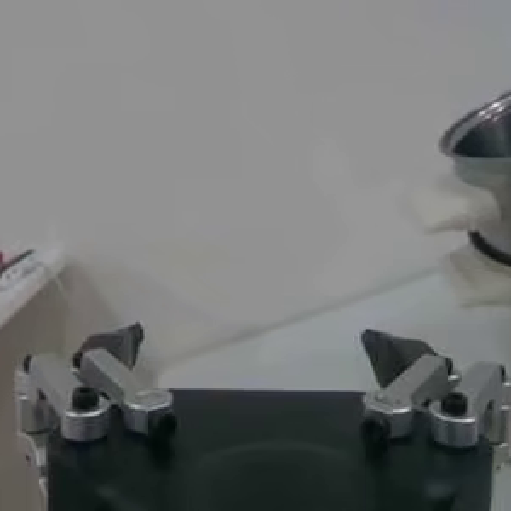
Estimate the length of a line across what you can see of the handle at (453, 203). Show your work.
Real span ≈ 4.5 cm
Edge pixels: (420, 219), (485, 189)
Apparent span = √((485 − 420)² + (219 − 189)²) = 72 px
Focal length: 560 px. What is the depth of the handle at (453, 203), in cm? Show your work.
Distance from the camera = focal length × real span ÷ apparent span = 560 × 4.5 ÷ 72 = 35.0 cm
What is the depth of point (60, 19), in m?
0.701
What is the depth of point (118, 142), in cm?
72.8
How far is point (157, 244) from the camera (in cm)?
75.4
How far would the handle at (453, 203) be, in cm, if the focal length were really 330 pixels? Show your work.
Distance from the camera = focal length × real span ÷ apparent span = 330 × 4.5 ÷ 72 = 20.6 cm
